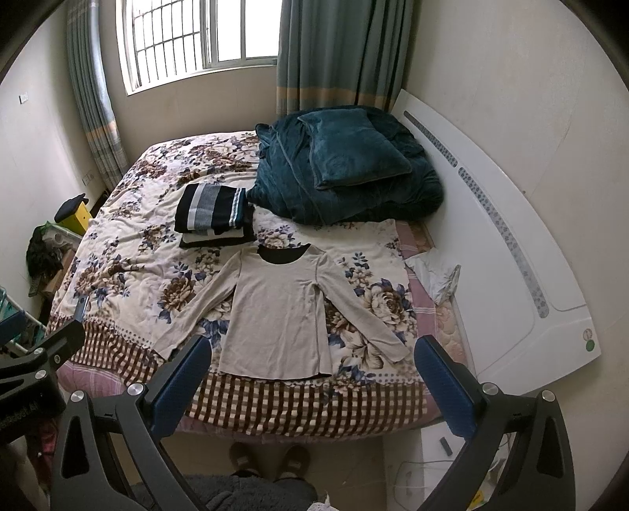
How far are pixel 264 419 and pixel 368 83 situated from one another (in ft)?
5.546

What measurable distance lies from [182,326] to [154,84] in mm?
1749

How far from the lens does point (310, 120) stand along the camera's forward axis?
0.996m

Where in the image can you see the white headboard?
[511,244]

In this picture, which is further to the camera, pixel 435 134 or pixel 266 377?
pixel 435 134

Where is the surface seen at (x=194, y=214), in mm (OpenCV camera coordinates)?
(-435, -176, 788)

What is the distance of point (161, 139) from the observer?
4.883 ft

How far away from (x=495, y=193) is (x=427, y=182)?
315 millimetres

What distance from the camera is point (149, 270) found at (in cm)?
77.3

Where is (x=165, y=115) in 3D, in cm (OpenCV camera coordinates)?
(-113.3, -112.1, 133.4)

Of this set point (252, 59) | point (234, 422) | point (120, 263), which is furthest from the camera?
point (252, 59)

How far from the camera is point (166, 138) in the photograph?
1.488 metres

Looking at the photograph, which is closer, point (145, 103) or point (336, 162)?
point (336, 162)

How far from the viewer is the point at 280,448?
1.032 m

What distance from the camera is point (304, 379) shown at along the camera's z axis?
624mm

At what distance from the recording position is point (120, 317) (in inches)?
25.70

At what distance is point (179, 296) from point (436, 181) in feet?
3.577

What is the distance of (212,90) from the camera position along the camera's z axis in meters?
1.264
